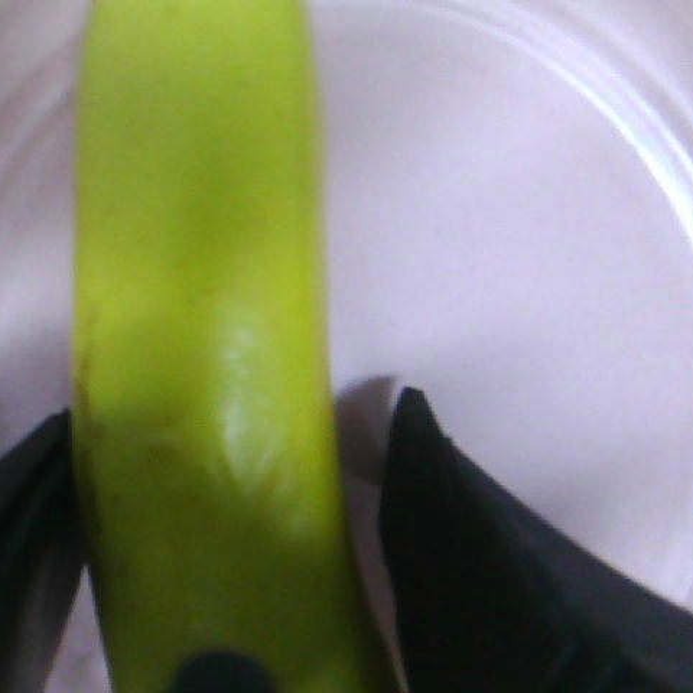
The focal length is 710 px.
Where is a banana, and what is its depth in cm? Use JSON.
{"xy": [205, 439], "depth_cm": 9.6}
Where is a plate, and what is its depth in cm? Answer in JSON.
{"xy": [520, 217], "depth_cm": 13.6}
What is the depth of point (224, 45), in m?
0.110
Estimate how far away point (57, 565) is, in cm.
10.2
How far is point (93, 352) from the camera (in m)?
0.102
